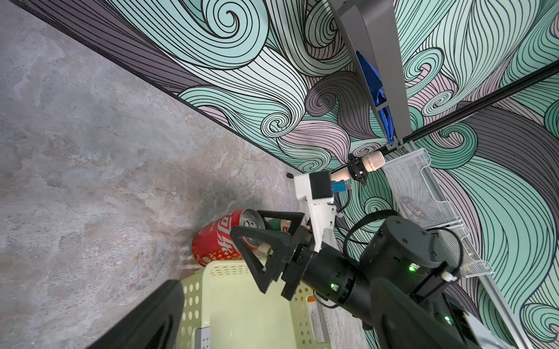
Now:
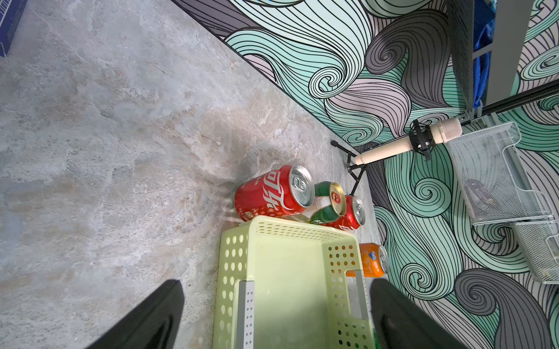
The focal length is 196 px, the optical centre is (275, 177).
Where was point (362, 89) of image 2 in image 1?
[307, 128]
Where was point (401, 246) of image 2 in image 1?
hidden
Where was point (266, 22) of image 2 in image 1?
[216, 80]
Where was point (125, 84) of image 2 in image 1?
[75, 151]
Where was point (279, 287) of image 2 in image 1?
[242, 327]
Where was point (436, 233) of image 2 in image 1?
hidden
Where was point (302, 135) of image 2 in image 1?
[258, 172]
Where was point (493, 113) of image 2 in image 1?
[411, 141]
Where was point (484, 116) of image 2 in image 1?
[405, 143]
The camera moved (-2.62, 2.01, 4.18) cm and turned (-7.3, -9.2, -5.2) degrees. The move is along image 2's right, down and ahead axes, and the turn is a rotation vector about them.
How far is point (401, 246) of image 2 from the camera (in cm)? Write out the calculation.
Match in image 1: hidden, so can't triangulate
Depth ≈ 77.2 cm
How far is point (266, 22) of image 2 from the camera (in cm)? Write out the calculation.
Match in image 1: (216, 80)
Lens distortion: small, but non-square pixels can throw off triangulation
Depth ≈ 40.0 cm
